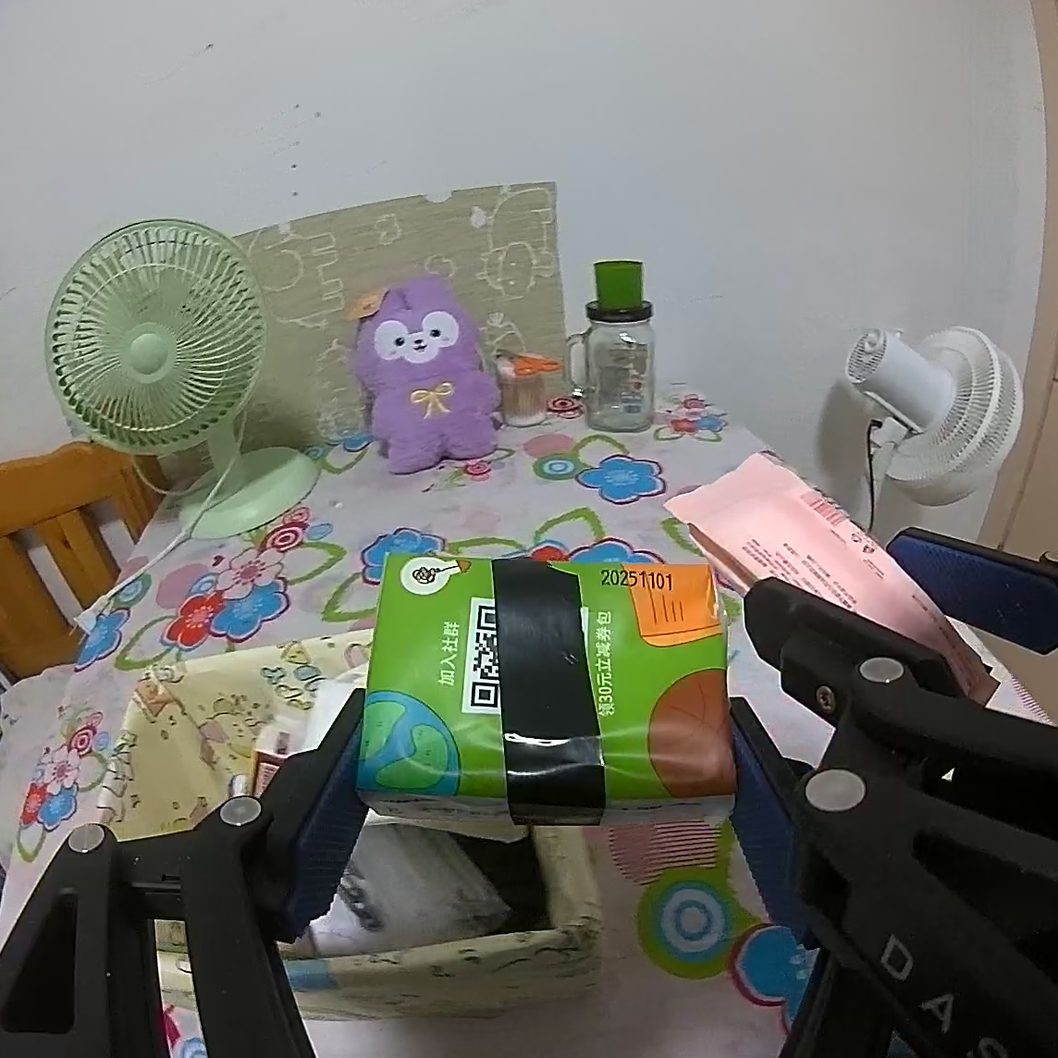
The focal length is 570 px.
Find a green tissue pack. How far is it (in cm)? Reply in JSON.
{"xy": [531, 691], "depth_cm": 10.4}
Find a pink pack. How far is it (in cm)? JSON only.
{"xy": [757, 524], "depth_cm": 13.3}
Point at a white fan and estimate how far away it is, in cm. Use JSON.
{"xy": [947, 395], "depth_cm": 64.5}
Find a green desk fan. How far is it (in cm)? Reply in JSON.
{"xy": [156, 328], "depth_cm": 35.7}
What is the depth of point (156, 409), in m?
0.396
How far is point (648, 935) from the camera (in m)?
0.210
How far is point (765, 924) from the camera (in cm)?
20.5
